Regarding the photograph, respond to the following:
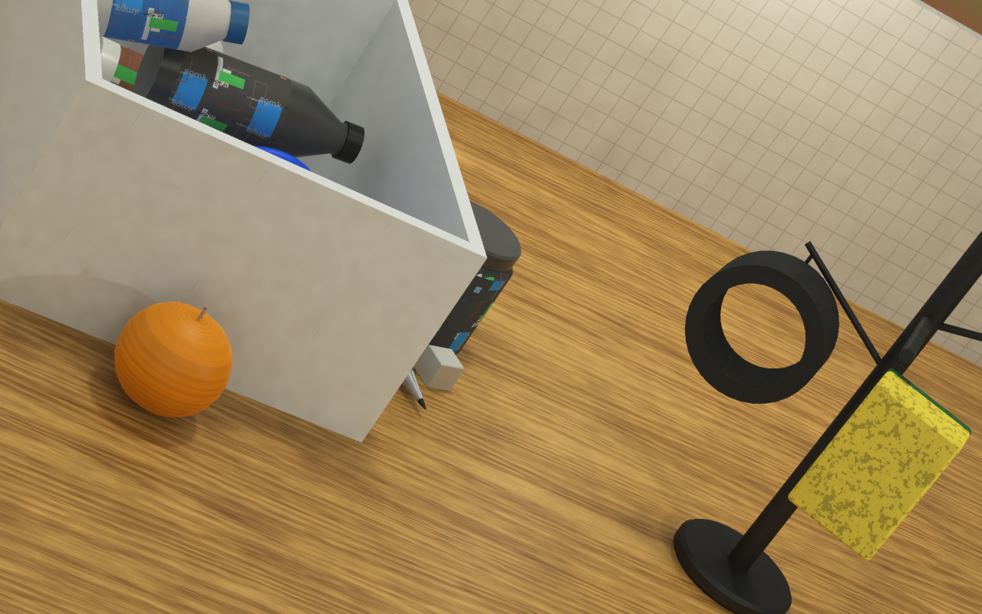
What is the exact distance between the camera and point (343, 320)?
1655 mm

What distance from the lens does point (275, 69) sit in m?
1.977

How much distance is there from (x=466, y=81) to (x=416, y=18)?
0.084 m

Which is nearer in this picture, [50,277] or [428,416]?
[50,277]

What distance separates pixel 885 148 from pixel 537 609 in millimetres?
921

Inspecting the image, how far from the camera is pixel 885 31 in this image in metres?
2.359

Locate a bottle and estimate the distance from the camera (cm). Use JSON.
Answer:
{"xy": [174, 22], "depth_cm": 172.3}

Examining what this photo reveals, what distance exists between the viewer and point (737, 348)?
2242 millimetres

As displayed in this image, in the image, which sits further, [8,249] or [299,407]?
[299,407]

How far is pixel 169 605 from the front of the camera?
1.431 m

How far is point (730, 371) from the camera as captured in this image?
178.0 centimetres

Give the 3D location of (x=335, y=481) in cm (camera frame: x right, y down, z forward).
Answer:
(-10.5, 11.8, 165.1)

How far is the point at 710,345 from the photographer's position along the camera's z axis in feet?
5.837

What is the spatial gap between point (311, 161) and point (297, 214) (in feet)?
1.289

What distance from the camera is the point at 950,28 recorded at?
2364mm

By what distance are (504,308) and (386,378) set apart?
13.96 inches

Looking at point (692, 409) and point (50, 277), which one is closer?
point (50, 277)

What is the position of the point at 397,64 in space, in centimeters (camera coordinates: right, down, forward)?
(-7.3, -18.9, 190.0)
